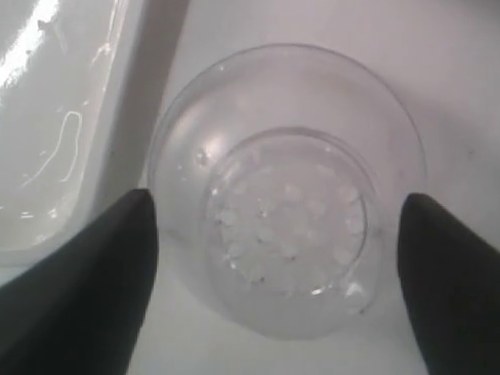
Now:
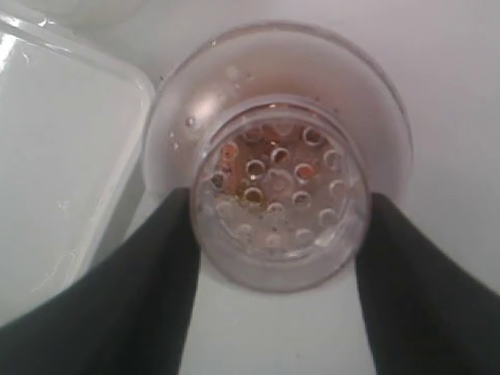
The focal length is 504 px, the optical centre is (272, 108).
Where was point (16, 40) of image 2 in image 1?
out of view
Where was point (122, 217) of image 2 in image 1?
[168, 19]
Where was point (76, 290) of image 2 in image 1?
on the gripper
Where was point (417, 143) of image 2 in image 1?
out of view
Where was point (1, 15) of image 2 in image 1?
out of view
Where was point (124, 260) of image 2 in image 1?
on the gripper
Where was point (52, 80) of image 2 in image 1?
out of view
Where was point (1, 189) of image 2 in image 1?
out of view
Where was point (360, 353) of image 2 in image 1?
out of view
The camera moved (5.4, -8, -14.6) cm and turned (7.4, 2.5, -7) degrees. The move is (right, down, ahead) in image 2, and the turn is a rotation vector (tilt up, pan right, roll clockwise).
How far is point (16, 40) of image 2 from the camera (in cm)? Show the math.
In image 1: out of view, so can't triangulate
Depth ≈ 31.7 cm
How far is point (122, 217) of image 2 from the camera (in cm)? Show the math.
In image 1: (168, 19)
Lens distortion: small
With the camera's turn undone = (168, 19) rotated by (-7.4, -2.5, 7) degrees = (154, 71)
Shift in y = 71 − 217 = -146 px
Pixels from centre = 71 − 108 = -37 px
Depth = (focal length × move down − pixels from centre × move ahead) / shift = (504 × (-8) − (-37) × (-14.6)) / (-146) = (-4032 − 540.2) / (-146) = -4572.2 / (-146) = 31.3 cm
